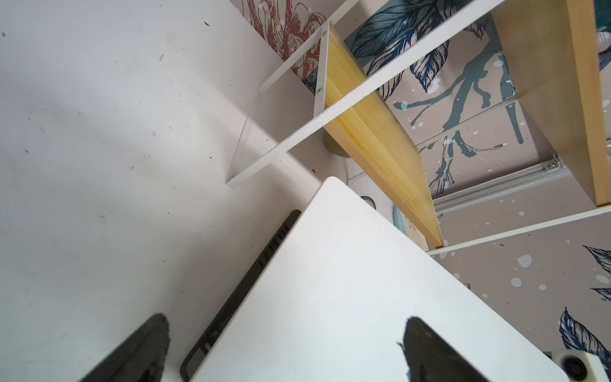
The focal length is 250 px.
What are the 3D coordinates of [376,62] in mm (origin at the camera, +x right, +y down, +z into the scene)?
(169, -288, 612)

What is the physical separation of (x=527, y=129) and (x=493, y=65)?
0.749 ft

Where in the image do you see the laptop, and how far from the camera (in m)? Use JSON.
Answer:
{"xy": [343, 314], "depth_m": 0.201}

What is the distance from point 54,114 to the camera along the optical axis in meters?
0.204

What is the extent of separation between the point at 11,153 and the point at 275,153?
0.691 feet

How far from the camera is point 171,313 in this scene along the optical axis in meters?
0.227

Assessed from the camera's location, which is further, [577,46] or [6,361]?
[577,46]

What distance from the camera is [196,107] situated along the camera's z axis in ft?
1.067

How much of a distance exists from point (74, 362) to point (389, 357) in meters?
0.229

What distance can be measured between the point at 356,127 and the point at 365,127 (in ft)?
0.093

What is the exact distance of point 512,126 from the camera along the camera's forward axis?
2.387 feet

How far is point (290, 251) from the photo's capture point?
0.195 meters

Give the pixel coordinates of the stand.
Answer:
(244, 286)

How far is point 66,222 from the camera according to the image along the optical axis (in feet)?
0.620

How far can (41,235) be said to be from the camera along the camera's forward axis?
176 millimetres

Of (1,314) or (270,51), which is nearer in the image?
(1,314)

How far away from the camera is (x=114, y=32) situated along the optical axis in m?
0.271

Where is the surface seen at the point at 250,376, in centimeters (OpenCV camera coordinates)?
(-3.4, 10.7, 15.9)

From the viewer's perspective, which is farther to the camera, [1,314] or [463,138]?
[463,138]
